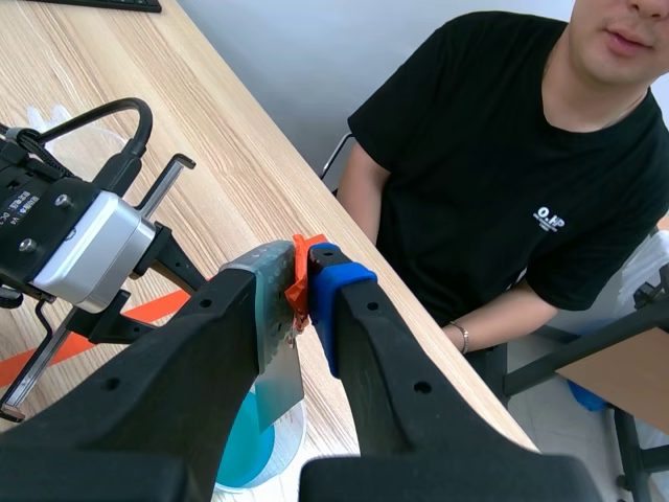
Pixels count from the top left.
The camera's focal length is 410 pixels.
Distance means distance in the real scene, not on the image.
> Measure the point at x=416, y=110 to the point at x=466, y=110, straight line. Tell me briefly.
Approximately 78 mm.
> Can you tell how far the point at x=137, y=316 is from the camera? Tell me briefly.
About 383 mm from the camera.
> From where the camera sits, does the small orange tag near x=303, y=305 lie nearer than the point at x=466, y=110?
yep
